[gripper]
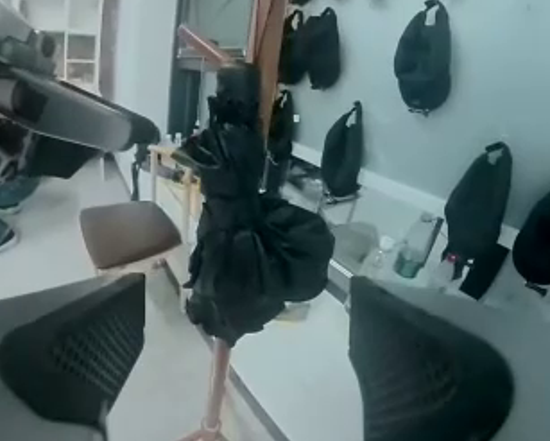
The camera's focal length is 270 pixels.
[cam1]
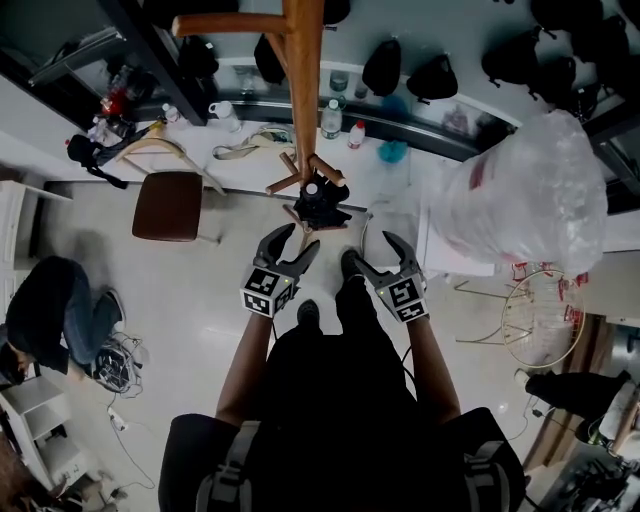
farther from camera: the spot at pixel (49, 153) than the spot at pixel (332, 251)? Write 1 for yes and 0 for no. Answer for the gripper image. 0
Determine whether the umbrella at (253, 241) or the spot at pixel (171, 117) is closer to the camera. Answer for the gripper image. the umbrella at (253, 241)
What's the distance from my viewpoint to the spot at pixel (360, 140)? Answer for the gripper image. around 76.5 centimeters
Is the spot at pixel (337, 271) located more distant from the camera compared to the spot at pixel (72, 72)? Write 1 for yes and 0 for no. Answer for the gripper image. 0
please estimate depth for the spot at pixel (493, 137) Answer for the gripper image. around 51.5 centimeters
